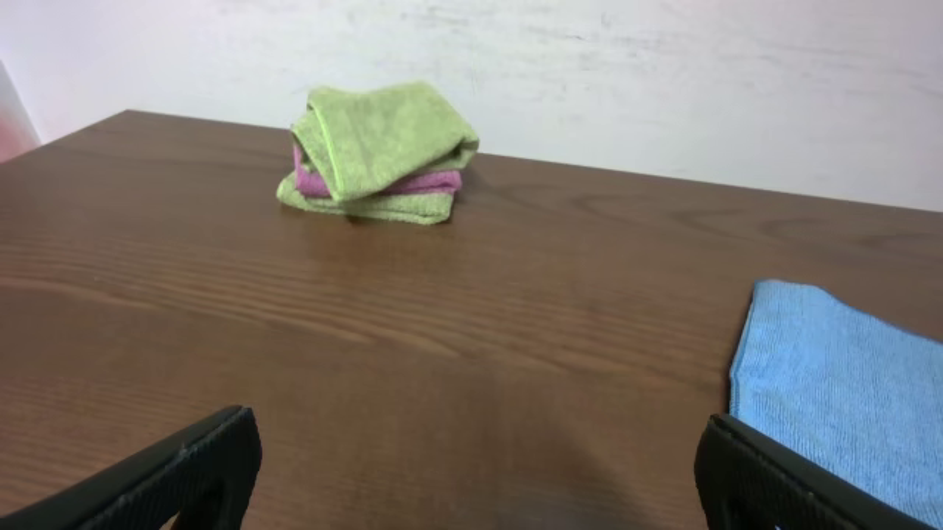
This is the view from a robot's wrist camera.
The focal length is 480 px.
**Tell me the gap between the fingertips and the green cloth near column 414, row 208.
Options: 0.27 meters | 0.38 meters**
0.38 meters

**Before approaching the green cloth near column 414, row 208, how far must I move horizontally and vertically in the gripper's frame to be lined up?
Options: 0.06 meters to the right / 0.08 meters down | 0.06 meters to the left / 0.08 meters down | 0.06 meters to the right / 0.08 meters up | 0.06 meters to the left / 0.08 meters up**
0.06 meters to the left / 0.08 meters down

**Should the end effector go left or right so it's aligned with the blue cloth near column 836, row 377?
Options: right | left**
right

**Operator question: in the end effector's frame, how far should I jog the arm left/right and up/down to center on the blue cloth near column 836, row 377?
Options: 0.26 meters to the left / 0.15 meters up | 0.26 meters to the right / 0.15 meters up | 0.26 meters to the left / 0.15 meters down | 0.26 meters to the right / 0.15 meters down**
0.26 meters to the right / 0.15 meters down

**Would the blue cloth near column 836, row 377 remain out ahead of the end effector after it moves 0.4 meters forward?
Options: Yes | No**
No

